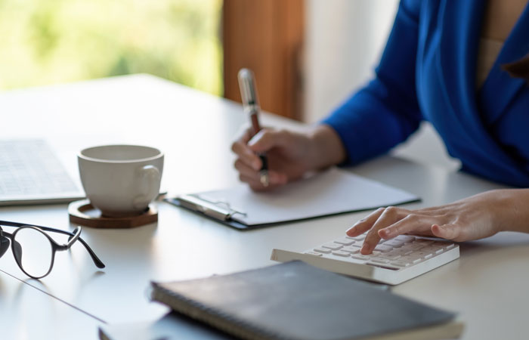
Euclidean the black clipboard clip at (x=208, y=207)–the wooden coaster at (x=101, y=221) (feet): 0.4
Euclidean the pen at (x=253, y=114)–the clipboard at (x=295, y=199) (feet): 0.6
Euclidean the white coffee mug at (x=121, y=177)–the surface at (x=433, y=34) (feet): 1.7
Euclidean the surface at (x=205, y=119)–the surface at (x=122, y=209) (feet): 1.8
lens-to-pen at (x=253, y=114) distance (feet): 4.7
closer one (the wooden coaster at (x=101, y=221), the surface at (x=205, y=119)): wooden coaster at (x=101, y=221)
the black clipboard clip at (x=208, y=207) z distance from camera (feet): 4.0
